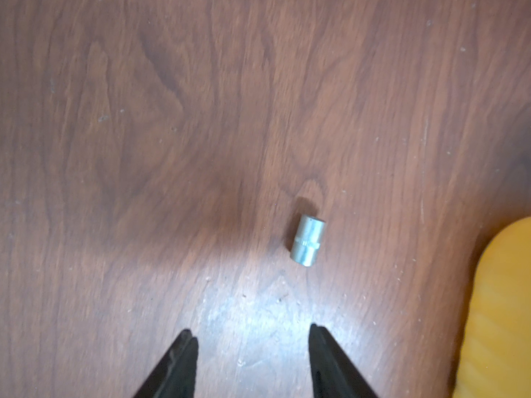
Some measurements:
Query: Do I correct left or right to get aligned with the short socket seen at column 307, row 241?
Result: Relative to the gripper, the short socket seen at column 307, row 241 is on the right.
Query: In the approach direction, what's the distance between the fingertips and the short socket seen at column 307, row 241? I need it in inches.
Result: The short socket seen at column 307, row 241 lies ahead of the gripper tips, along the gripper axis, by 1.7 inches.
